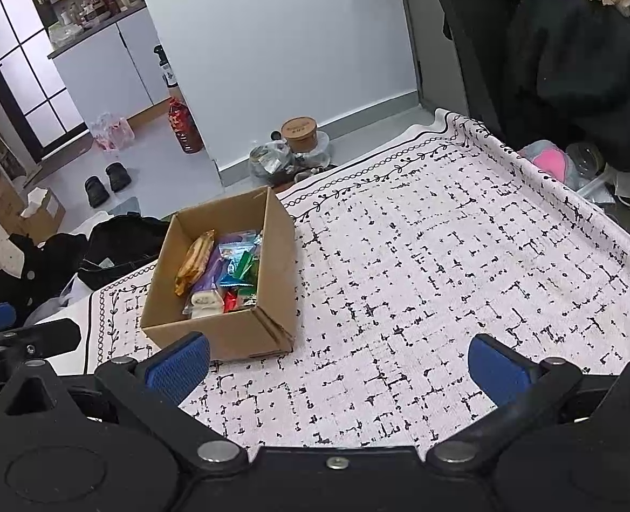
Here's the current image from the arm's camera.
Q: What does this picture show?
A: A gripper with blue pads reaches over a white cloth with a black pattern, where an open cardboard box of packaged goods sits, with a cluttered room floor behind it.
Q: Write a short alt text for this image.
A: Gripper view of a cardboard box filled with packaged items on a black-and-white patterned cloth.
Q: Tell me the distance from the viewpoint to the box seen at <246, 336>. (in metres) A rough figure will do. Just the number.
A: 0.4
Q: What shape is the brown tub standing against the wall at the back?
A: It is round, like a short cylinder with a flat lid.
